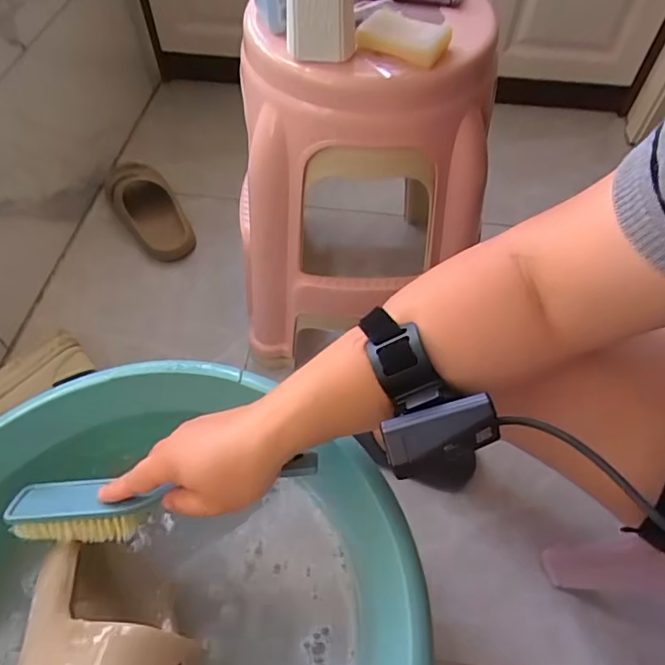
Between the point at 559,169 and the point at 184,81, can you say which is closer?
the point at 559,169

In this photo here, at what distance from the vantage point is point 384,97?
1.738 ft

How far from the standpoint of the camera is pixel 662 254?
24.9 cm

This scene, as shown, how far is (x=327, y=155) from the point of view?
0.58m

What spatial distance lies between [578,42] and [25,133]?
128.7 cm

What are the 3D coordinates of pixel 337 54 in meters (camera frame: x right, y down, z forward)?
(0.006, -0.295, 0.549)

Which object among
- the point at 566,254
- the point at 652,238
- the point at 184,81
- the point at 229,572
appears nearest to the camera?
the point at 652,238

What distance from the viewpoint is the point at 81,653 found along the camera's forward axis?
30.2 centimetres

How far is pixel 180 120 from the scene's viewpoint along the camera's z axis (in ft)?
4.90

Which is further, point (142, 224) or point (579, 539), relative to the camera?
point (142, 224)

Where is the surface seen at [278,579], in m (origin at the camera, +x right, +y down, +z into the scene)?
(-0.043, 0.200, 0.430)

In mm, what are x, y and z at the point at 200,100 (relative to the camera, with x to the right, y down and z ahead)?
(-387, -683, 1528)

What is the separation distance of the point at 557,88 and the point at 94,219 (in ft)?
3.93

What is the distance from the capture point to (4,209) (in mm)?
927

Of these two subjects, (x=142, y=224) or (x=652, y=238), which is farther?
(x=142, y=224)

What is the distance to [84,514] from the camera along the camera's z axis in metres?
0.39

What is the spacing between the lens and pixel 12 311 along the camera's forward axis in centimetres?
116.9

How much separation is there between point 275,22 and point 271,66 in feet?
0.21

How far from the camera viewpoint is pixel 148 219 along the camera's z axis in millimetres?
1103

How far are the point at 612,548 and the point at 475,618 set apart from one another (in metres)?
0.21

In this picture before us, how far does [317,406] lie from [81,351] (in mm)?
709

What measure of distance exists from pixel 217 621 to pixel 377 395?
0.24 m

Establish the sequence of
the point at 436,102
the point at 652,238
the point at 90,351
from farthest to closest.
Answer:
the point at 90,351
the point at 436,102
the point at 652,238
